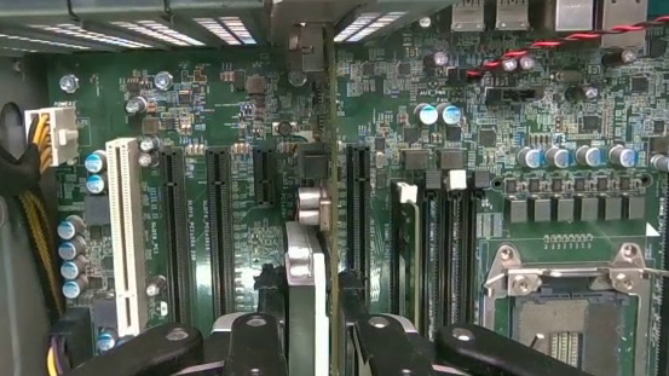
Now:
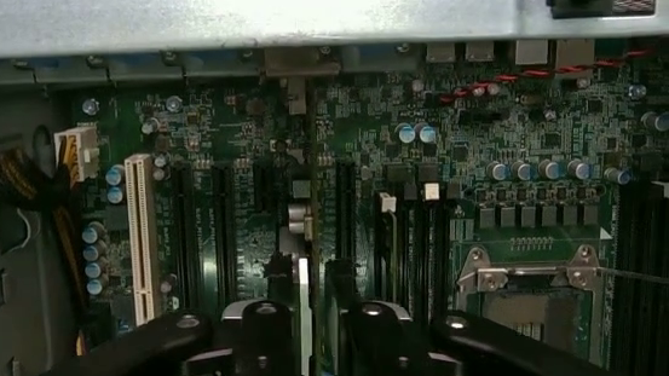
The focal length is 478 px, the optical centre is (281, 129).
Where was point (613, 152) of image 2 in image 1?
[661, 137]
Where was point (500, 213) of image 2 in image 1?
[533, 206]
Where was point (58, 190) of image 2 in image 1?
[24, 172]
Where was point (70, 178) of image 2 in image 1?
[41, 161]
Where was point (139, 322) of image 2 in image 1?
[122, 330]
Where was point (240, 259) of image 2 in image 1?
[237, 258]
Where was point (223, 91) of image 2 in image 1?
[219, 66]
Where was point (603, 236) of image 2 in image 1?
[649, 233]
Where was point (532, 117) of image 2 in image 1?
[569, 97]
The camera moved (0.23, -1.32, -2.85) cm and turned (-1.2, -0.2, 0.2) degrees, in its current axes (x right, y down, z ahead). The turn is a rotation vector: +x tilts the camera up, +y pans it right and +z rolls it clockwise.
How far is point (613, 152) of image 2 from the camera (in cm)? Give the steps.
In image 1: (661, 137)
Lens distortion: small
Corrected for the turn = (661, 137) rotated by (1.2, 0.2, -0.2) degrees = (664, 126)
Disparity in x = 664 - 613 = 51 px
Pixels from centre = 664 - 281 = 383 px
Depth = (focal length · move right - pixels from centre · move ahead) / disparity = (478 · 0.23 - 383 · (-2.85)) / 51 = (109.94 - (-1091.55)) / 51 = 1201.49 / 51 = 23.6 cm
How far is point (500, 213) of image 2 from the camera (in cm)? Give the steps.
In image 1: (533, 206)
Lens distortion: small
Corrected for the turn = (533, 206) rotated by (1.2, 0.2, -0.2) degrees = (535, 195)
Disparity in x = 535 - 500 = 35 px
Pixels from centre = 535 - 281 = 254 px
Depth = (focal length · move right - pixels from centre · move ahead) / disparity = (478 · 0.23 - 254 · (-2.85)) / 35 = (109.94 - (-723.9)) / 35 = 833.84 / 35 = 23.8 cm
